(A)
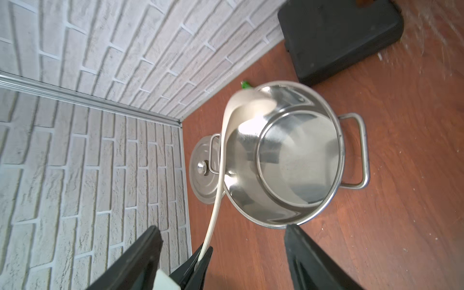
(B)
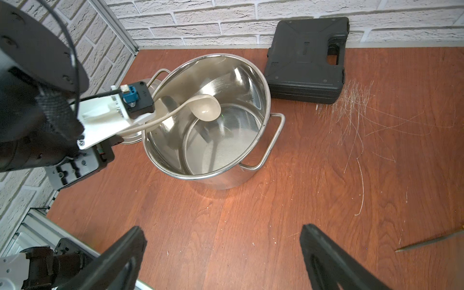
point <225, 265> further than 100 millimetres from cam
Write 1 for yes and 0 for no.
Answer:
1
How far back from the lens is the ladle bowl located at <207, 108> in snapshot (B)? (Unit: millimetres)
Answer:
462 millimetres
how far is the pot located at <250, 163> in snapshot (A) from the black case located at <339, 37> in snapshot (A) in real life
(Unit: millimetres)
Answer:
352 millimetres
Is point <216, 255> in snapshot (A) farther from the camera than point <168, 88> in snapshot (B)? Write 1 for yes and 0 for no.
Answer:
1
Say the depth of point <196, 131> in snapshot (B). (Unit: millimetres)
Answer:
492 millimetres
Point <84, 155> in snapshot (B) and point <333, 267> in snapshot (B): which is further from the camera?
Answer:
Point <84, 155> in snapshot (B)
